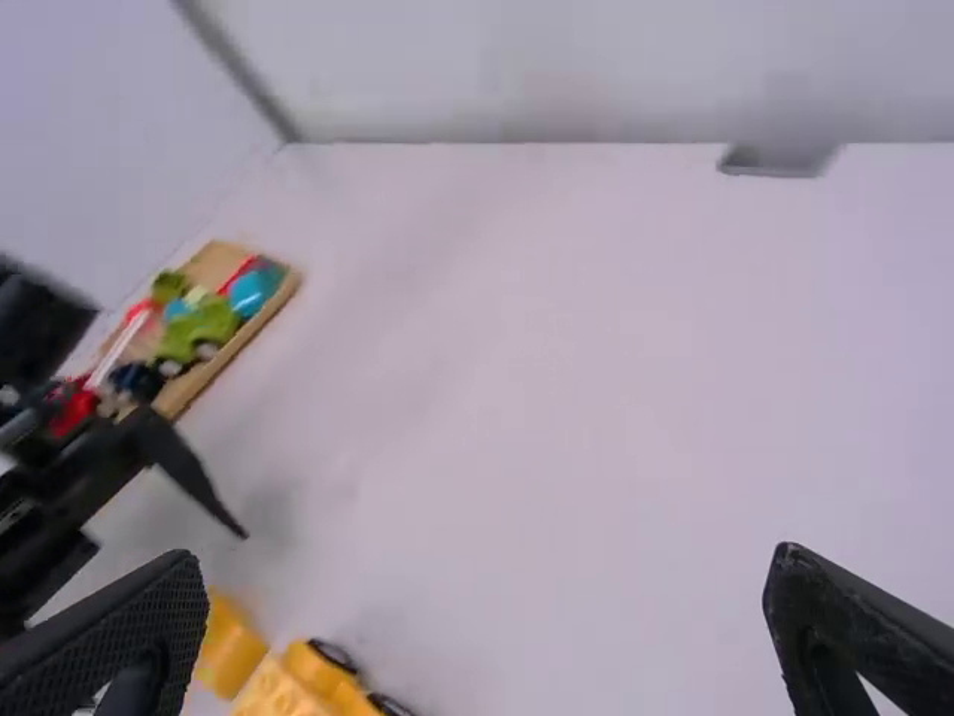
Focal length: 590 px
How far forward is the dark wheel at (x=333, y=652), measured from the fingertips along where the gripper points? 11.6 cm
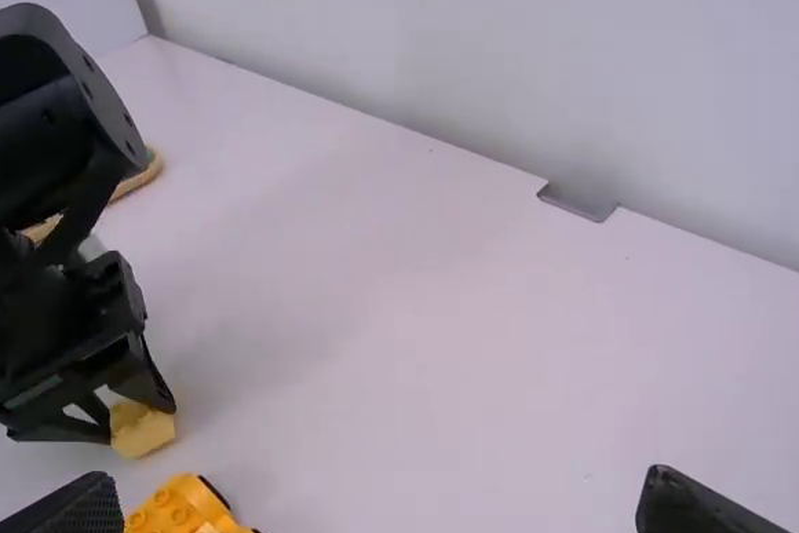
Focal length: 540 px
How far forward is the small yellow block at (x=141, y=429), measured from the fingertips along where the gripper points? 18.9 cm
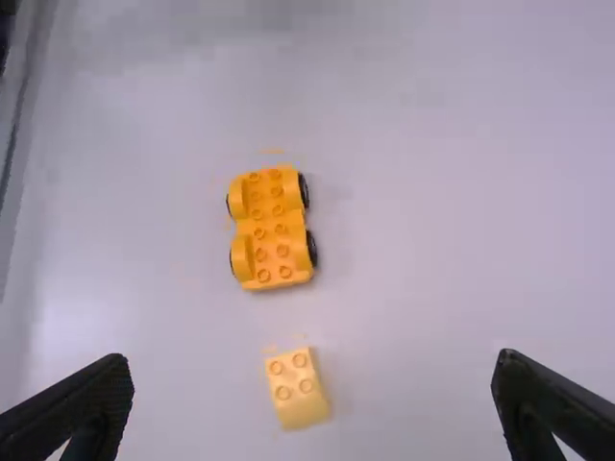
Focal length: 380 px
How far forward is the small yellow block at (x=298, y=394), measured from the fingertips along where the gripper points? 10.0 cm
